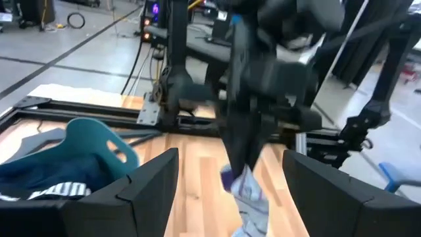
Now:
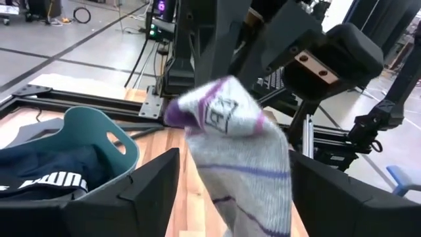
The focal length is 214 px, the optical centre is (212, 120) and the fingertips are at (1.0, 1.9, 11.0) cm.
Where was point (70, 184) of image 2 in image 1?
[76, 194]
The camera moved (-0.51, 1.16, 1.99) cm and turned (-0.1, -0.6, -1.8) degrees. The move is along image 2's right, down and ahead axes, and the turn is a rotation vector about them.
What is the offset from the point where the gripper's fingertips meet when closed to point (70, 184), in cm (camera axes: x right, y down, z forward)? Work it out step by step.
Match in image 1: (76, 194)
Lens distortion: small
Without the rotation = (76, 194) rotated by (0.1, 0.6, 1.8) degrees = (77, 189)
Shift in x = 77 - 70 = 7 px, too small to triangulate
Depth by eye ≈ 25.4 cm
Right of the camera ≈ -17.1 cm
Down from the camera ≈ 7.8 cm
Offset = (right, down, depth) - fingertips = (-17.1, 7.8, 25.4) - (1.0, 1.9, 11.0) = (-18.1, 5.9, 14.4) cm
Is that point where the fingertips would close? no
